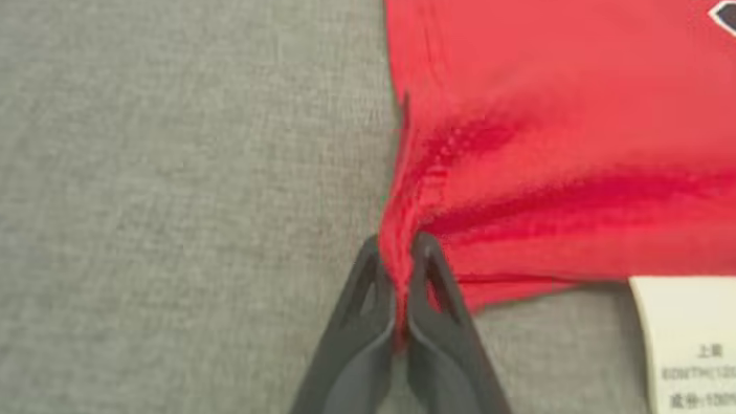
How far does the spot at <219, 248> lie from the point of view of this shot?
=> 10.1 cm
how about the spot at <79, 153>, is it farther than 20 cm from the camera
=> no
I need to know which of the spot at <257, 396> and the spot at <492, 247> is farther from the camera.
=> the spot at <492, 247>
